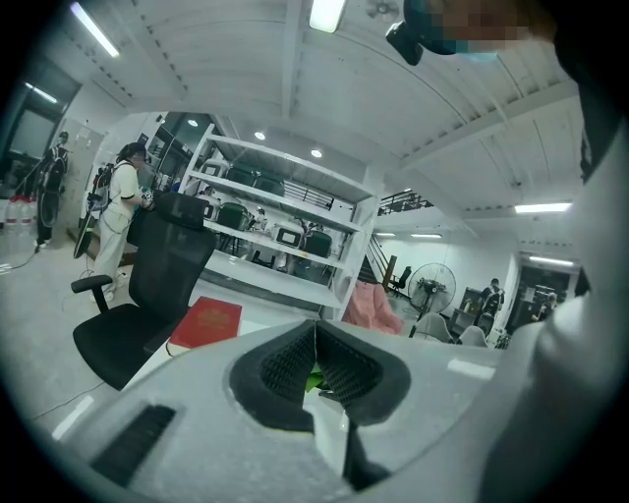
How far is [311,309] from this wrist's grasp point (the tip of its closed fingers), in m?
2.235

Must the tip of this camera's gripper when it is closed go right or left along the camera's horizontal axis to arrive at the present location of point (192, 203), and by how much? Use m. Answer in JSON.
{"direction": "left", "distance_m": 0.671}

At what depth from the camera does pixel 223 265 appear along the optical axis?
4.778 feet

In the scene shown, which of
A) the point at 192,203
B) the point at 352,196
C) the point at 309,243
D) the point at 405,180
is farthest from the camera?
the point at 405,180

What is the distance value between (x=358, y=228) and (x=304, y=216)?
0.704 metres

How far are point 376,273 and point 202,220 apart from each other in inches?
229.60

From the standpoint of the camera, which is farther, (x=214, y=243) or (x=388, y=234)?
(x=388, y=234)

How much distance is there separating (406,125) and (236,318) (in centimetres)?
257.4

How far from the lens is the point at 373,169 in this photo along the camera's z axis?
2.150m

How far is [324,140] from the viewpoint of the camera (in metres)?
1.982

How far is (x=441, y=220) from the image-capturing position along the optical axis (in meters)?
3.382

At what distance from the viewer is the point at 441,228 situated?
13.018 ft

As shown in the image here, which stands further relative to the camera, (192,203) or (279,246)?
(279,246)

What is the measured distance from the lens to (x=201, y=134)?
4313 mm

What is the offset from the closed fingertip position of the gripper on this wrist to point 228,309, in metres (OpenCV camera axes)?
(-0.324, 0.179, 0.367)

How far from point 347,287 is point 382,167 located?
77.51 inches

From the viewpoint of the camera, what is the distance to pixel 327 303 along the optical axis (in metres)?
1.540

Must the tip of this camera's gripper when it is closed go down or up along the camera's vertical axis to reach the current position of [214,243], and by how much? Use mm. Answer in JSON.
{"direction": "up", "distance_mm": 72}

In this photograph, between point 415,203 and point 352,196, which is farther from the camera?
point 415,203

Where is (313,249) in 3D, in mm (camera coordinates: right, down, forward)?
(-20, 24, 1559)

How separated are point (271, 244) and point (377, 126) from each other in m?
2.156

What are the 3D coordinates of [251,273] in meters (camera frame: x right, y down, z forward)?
(-0.711, 0.301, 1.572)

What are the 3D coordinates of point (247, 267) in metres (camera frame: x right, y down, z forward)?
(-0.810, 0.252, 1.683)

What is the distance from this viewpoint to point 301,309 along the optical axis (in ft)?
6.850

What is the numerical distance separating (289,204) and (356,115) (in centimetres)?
166.2

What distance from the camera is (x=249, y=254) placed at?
3.453 meters

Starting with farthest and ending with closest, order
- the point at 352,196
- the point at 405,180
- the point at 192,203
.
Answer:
the point at 405,180, the point at 352,196, the point at 192,203
